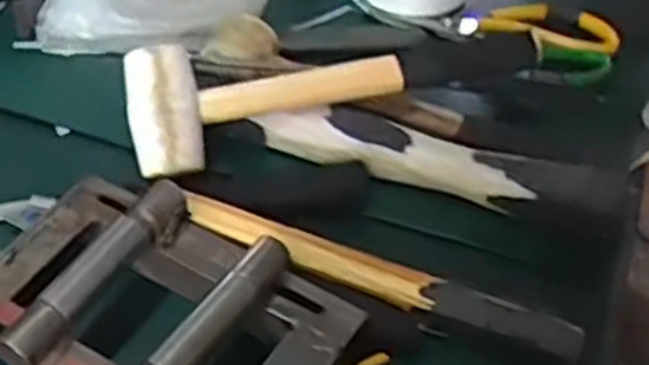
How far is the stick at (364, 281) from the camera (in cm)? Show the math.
Edges: (189, 215), (582, 350)
Physical size ~ 23.5 cm
Size in pixels = sqrt((582 - 189)**2 + (350 - 215)**2) = 416 px
Focal length ~ 870 px
Depth = focal length * physical size / size in pixels = 870 * 23.5 / 416 = 49.1 cm
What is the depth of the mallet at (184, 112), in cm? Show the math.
Edges: (125, 114), (404, 89)
Physical size ~ 17.9 cm
Size in pixels = sqrt((404 - 125)**2 + (114 - 89)**2) = 280 px
Depth = focal length * physical size / size in pixels = 870 * 17.9 / 280 = 55.6 cm
